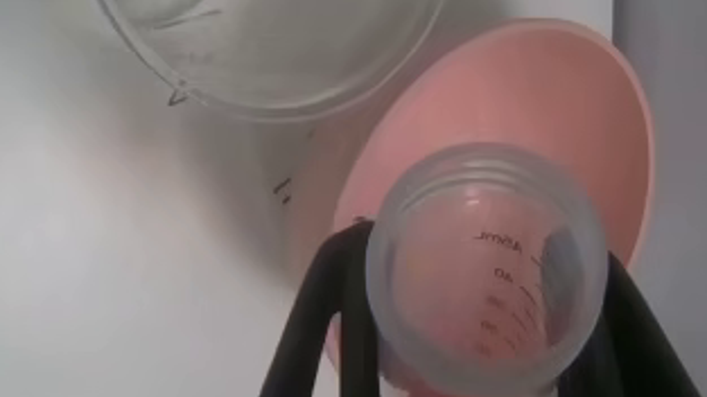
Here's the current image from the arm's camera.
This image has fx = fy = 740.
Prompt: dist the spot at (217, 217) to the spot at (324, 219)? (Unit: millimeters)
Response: around 69 millimeters

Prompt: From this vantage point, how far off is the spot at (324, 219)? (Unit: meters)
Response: around 0.218 meters

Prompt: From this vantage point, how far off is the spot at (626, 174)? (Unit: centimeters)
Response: around 28.9 centimeters

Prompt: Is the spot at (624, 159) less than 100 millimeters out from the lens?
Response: nope

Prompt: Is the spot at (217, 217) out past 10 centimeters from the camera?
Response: yep

